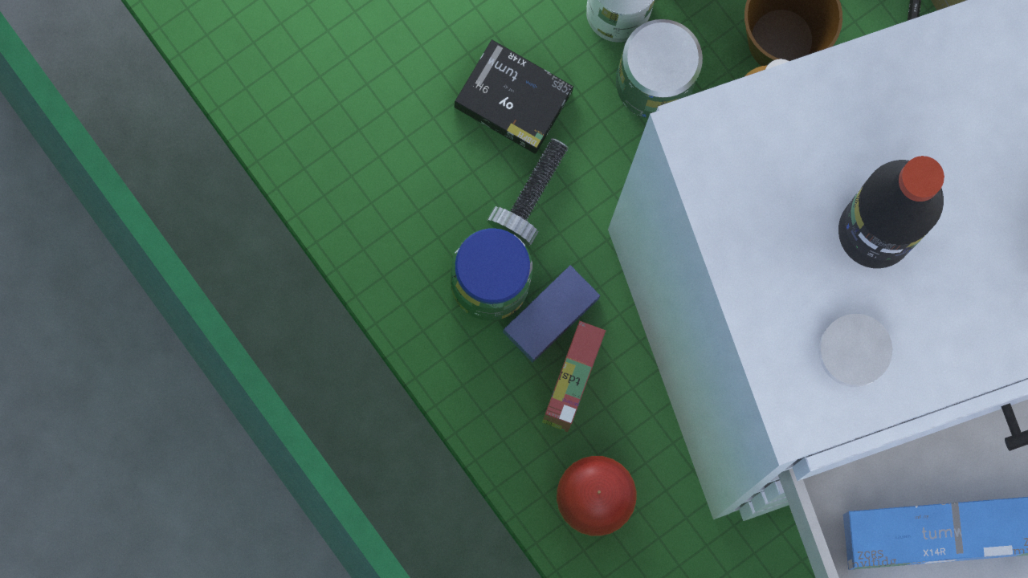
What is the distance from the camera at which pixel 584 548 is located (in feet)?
9.838

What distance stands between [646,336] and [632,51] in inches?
10.82

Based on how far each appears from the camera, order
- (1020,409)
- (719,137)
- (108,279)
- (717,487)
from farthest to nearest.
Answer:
(108,279) > (717,487) > (1020,409) > (719,137)

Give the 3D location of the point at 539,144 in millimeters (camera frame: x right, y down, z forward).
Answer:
(24, -137, 3025)

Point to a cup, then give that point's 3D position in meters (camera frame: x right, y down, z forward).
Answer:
[791,27], at (0.267, -0.251, 3.075)

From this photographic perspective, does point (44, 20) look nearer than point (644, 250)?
No

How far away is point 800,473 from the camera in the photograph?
8.336ft

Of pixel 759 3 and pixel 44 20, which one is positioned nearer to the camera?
pixel 759 3

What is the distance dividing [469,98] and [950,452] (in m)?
0.622

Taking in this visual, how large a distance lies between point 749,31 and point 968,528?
57.4 cm

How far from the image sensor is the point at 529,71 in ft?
9.956

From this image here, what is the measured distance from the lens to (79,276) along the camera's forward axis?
3.680 metres

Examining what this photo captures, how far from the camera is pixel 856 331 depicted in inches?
97.33

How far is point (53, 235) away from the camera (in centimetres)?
368.6

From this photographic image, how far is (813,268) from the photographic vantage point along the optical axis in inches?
98.11

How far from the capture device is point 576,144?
305.6 cm

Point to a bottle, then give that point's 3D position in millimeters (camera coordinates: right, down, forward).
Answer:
[892, 211], at (276, -56, 2329)

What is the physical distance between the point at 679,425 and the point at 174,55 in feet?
1.955

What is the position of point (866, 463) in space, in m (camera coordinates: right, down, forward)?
(0.295, 0.146, 2.681)
